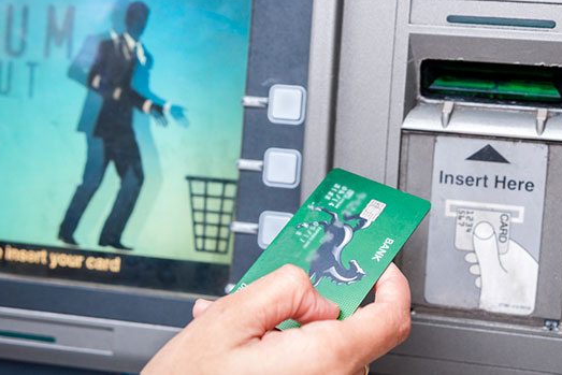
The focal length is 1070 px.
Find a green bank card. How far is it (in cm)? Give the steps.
Position in the image: (343, 238)
Opposite edges: (233, 289), (416, 197)
Span in pixels = √((416 - 233)² + (289 - 197)²) = 205 px
True span ≈ 10.5 cm
Distance from the camera = focal length × true span / span in pixels = 1070 × 10.5 / 205 = 54.8 cm
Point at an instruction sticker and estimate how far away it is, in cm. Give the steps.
Position in the image: (485, 225)
Opposite edges: (480, 308), (491, 141)
Span in pixels = √((491 - 480)² + (308 - 141)²) = 167 px
True span ≈ 9.2 cm
Distance from the camera = focal length × true span / span in pixels = 1070 × 9.2 / 167 = 58.9 cm
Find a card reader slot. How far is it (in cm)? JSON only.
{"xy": [498, 83], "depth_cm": 59.9}
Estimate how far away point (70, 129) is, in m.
0.659
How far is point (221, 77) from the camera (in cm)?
63.4
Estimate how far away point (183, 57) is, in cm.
63.7
